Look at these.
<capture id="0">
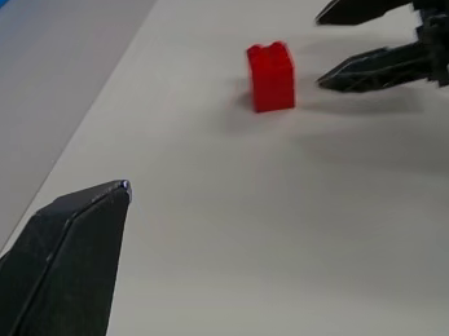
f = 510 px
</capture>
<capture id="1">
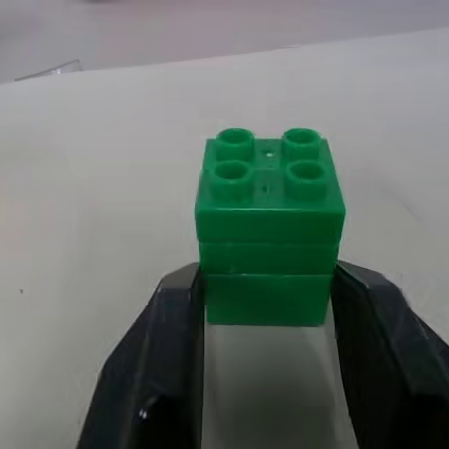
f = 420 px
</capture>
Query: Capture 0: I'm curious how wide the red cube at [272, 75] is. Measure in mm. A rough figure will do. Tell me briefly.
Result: Probably around 30 millimeters.
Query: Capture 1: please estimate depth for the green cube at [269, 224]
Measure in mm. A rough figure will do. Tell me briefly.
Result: The camera is 88 millimeters from the green cube at [269, 224].
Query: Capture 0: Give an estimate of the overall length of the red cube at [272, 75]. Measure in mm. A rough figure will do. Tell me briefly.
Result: around 47 millimeters
